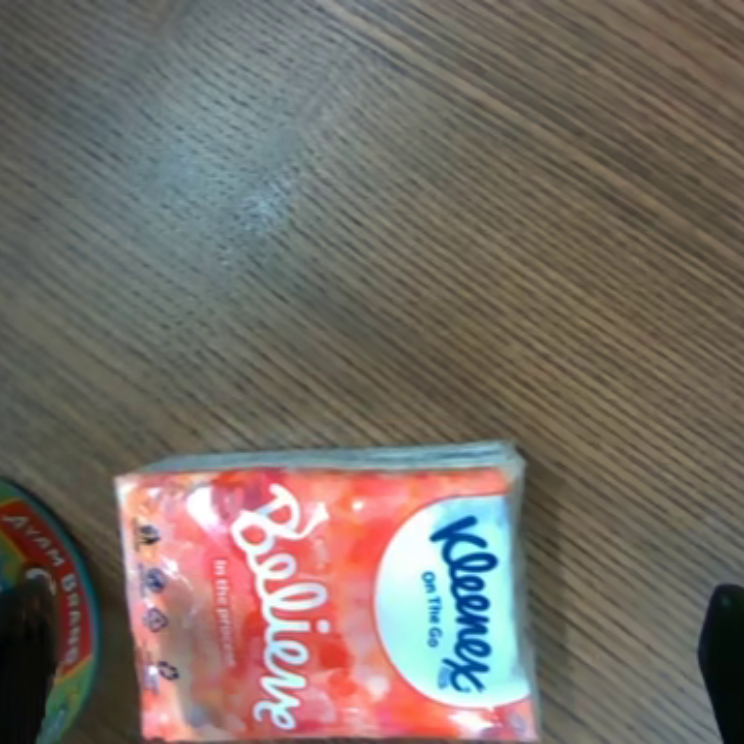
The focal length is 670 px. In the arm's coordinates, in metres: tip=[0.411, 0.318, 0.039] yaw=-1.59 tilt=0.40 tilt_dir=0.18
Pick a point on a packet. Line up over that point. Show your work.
Packet: pixel (325, 565)
Spot straight below the gripper: (387, 578)
Gap right in the picture ≈ -0.010 m
Gap up in the picture ≈ 0.001 m
Picture right, in the arm's axes = (cos(yaw), sin(yaw)) = (cos(-1.59), sin(-1.59)) = (-0.019, -1.000)
Picture up, in the arm's axes = (-sin(yaw), cos(yaw)) = (1.000, -0.019)
Move = gap right × picture right + gap up × picture up = -0.010 × (-0.019, -1.000) + 0.001 × (1.000, -0.019) = (0.001, 0.010) m
Goal = tip + move = (0.411, 0.318) + (0.001, 0.010) = (0.412, 0.328) m
Distance to move = √(0.001² + 0.010²) = 0.010 m
Lined up before moving (within 0.02 m)? 0.010 < 0.02, so yes
